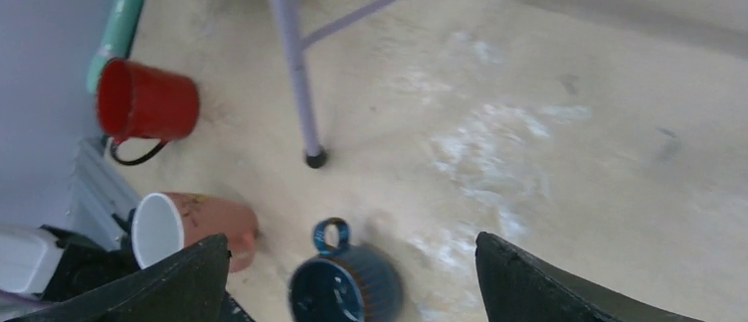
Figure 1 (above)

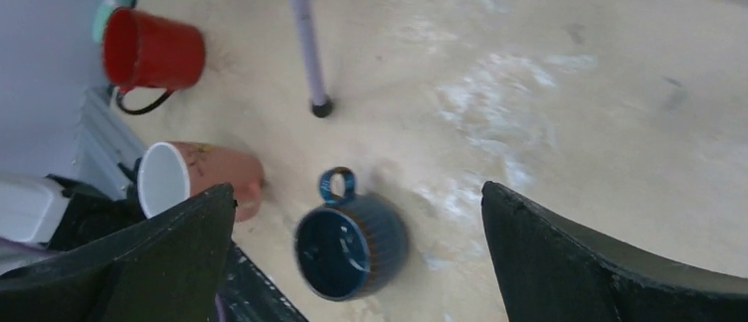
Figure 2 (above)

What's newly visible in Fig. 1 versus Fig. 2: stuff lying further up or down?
up
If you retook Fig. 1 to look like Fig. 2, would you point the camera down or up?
down
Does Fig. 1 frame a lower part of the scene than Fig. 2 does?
no
